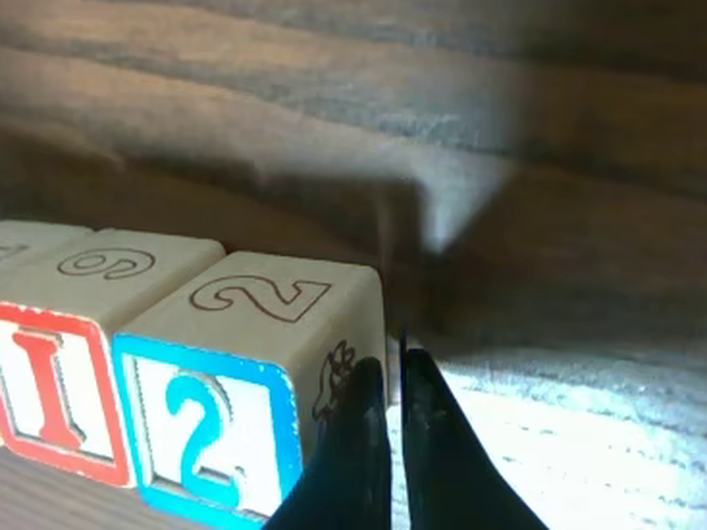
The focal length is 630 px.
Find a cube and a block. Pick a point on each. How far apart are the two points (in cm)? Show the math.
Cube: pixel (237, 355), depth ≈ 7.9 cm
Block: pixel (45, 315), depth ≈ 9.1 cm
Gap in the image plane ≈ 3.1 cm
Depth gap = 9.1 - 7.9 = 1.2 cm
Straight-line distance = √(gap in the image plane² + depth gap²) = √(3.1² + 1.2²) = 3.3 cm
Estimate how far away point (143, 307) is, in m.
0.09
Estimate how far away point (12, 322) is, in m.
0.09
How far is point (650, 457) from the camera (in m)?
0.09
